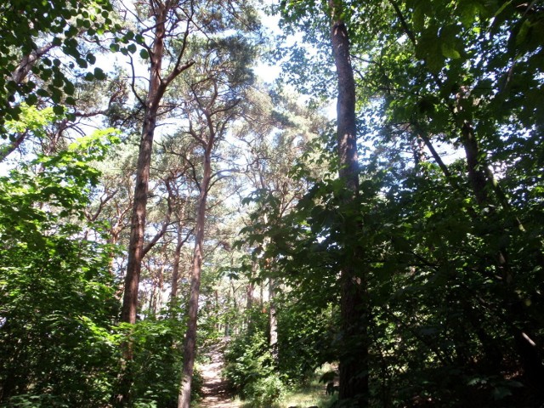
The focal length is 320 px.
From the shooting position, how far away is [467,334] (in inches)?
117

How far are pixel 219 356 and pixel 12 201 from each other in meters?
24.2

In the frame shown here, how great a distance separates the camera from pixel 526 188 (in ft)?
12.1

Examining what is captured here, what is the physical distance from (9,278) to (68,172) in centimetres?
178

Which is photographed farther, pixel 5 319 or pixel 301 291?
pixel 5 319

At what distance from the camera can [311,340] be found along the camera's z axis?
354 centimetres

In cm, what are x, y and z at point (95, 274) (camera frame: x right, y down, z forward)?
(-308, 124, 555)

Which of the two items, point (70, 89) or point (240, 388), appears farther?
point (240, 388)

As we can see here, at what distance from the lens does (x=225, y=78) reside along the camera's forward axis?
1347 cm

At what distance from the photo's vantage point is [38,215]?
14.5 feet

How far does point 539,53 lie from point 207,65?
1372 cm

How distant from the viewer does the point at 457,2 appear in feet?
3.90

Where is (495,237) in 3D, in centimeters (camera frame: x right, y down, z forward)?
(179, 27, 254)

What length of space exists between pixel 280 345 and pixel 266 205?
6.70ft

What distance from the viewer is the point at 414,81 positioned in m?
5.27

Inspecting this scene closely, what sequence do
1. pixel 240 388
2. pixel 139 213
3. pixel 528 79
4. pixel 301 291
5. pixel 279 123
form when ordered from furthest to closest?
pixel 279 123 → pixel 240 388 → pixel 139 213 → pixel 301 291 → pixel 528 79

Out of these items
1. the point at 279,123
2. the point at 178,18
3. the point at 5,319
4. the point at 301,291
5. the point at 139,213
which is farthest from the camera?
the point at 279,123

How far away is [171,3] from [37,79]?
8.29 meters

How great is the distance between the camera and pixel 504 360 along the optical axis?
4.61 m

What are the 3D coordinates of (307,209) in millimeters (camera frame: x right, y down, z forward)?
(285, 45, 2570)

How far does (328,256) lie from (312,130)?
16.7 metres

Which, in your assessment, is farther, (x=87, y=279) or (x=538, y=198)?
(x=87, y=279)

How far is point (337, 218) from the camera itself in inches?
94.3
